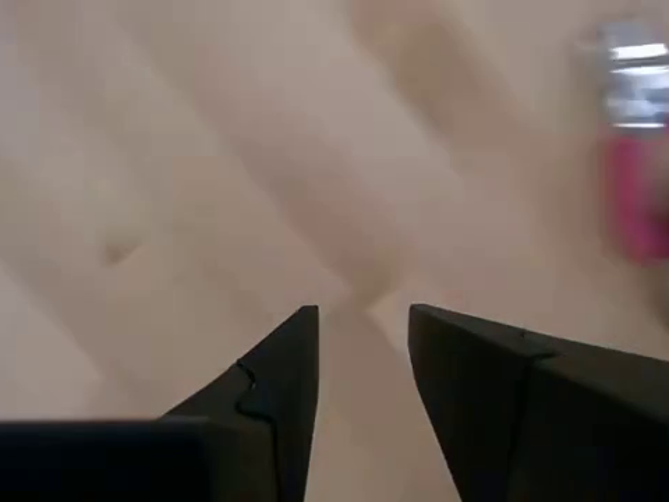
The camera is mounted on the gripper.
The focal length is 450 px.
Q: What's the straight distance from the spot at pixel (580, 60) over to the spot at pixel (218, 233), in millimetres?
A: 234
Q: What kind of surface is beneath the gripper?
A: It is a light-coloured wooden surface.
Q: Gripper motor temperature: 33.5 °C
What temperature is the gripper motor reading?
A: 33.5 °C
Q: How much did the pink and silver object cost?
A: The photo can't show what it cost, so I can't tell.
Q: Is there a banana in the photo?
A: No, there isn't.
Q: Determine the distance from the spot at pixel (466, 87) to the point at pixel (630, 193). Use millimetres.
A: 121
